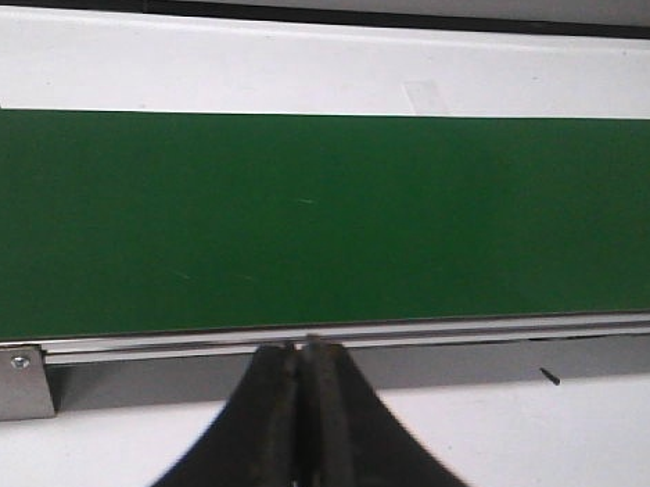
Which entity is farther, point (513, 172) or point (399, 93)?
point (399, 93)

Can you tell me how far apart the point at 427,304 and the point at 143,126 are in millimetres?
189

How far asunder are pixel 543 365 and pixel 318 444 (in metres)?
0.353

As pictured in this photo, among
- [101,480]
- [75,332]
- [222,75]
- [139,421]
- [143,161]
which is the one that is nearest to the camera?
[75,332]

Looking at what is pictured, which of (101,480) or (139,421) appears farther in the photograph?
(139,421)

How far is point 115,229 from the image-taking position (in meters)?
0.338

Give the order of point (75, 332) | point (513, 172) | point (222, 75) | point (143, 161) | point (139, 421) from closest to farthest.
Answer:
point (75, 332)
point (139, 421)
point (143, 161)
point (513, 172)
point (222, 75)

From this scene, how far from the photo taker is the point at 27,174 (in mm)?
351

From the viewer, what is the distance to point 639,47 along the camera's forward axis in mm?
665

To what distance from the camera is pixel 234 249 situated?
343mm

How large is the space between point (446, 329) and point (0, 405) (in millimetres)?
220

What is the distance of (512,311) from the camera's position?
348 mm

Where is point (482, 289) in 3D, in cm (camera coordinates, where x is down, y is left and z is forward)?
(2.3, -8.1, 35.4)

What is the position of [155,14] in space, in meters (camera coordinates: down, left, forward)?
(-0.195, 0.144, 0.575)

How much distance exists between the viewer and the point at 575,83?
607 mm

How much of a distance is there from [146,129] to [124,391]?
0.146 metres

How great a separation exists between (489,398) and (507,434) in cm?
2.2

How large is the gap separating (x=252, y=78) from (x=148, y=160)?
19.2cm

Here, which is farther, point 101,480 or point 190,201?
point 190,201

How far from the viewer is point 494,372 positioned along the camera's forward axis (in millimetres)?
407

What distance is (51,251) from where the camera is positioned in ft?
1.059

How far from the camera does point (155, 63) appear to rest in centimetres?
53.0

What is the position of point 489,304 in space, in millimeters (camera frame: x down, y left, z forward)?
(31, -83, 348)
